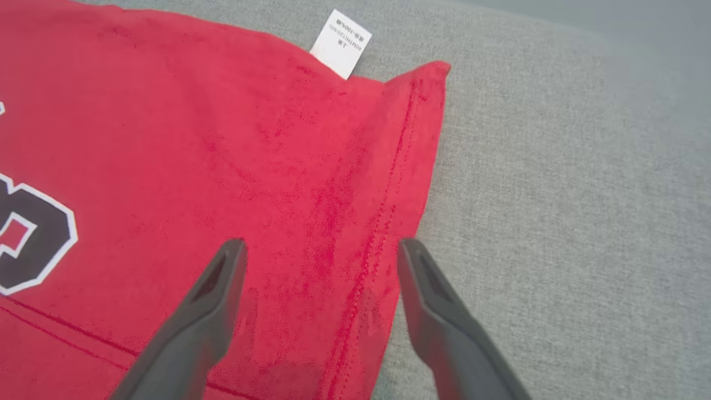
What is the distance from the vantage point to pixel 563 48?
0.257 m

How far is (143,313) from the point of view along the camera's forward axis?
0.132 m

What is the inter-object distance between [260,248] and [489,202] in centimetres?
10.9

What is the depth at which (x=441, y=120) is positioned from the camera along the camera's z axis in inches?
7.00

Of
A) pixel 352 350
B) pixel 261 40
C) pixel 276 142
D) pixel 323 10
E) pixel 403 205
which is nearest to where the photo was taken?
pixel 352 350

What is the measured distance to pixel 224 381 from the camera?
128 mm

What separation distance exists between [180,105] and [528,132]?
182 millimetres

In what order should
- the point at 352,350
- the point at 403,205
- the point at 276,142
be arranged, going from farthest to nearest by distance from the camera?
the point at 276,142, the point at 403,205, the point at 352,350

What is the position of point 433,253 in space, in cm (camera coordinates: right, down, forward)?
(3.3, 2.3, 16.8)

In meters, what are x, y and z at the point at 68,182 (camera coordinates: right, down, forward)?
(-0.129, -0.008, 0.155)

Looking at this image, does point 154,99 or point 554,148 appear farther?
point 554,148

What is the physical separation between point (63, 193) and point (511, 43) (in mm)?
266

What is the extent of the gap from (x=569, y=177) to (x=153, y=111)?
0.692 feet

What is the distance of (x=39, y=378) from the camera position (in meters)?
0.117

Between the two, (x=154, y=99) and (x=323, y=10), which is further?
(x=323, y=10)

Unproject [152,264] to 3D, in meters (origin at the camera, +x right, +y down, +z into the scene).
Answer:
(-0.081, 0.026, 0.142)

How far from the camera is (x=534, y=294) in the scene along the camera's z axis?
167mm

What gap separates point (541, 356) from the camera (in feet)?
0.509

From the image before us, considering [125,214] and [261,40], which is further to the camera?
[261,40]

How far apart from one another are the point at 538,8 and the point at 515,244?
482 mm

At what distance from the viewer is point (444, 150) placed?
0.197 metres

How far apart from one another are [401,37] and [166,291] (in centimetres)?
19.8

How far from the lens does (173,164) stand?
0.539 ft
